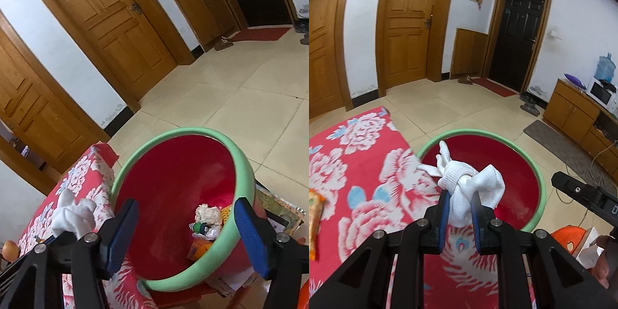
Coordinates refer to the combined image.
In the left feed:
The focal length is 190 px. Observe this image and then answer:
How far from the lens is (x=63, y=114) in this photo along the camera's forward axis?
184.9cm

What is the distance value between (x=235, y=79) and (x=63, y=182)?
135.4 cm

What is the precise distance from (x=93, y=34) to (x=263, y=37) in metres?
1.857

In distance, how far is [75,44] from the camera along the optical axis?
1437 millimetres

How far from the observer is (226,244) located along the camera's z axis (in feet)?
0.480

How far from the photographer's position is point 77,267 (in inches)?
2.44

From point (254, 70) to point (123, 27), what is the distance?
1.505 meters

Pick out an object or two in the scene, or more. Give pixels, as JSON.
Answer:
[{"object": "brown fruit", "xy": [9, 247]}]

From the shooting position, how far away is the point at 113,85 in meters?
1.763

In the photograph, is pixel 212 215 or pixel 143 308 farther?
pixel 212 215

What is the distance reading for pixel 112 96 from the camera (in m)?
1.806

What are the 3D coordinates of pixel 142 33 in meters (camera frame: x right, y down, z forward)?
(-0.200, -1.413, 1.893)

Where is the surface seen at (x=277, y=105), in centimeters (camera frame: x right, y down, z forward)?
(68.3, -28.4, 87.1)

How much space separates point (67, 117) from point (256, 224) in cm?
211.1

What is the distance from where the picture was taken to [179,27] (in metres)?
1.788

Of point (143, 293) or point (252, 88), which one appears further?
point (252, 88)

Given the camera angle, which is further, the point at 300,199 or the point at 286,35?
the point at 286,35

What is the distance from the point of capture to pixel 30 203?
5.700 feet
